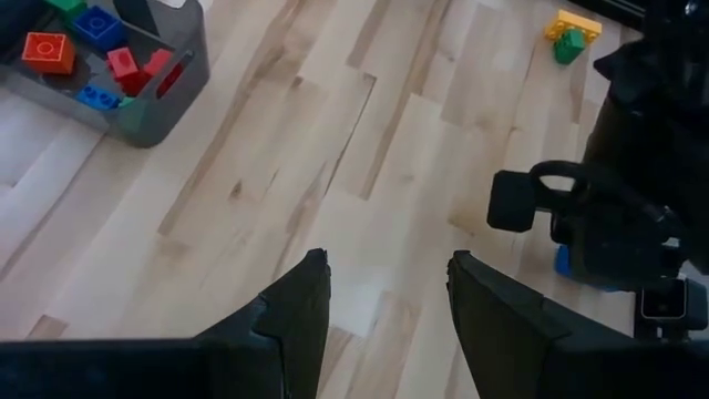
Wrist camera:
If you had to point to where the blue block @ <100, 27> is, would you point left or right of centre? Format: JSON
=> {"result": "left"}
Would the orange block @ <50, 51> survive a crop that discards everything to the left of the gripper? Format: JSON
=> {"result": "no"}
To keep the blue block @ <100, 27> in the shot while discarding one half, right or left, which half goes? Format: JSON
=> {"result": "right"}
Should a person facing the camera turn right to look at the orange block @ <50, 51>? Format: JSON
=> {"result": "yes"}
